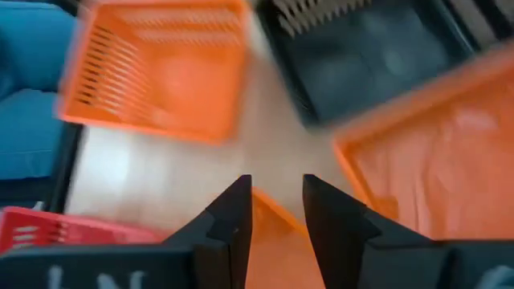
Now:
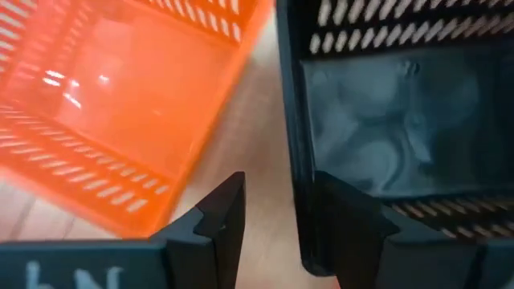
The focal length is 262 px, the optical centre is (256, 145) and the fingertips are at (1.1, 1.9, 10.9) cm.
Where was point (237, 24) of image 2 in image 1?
[235, 35]
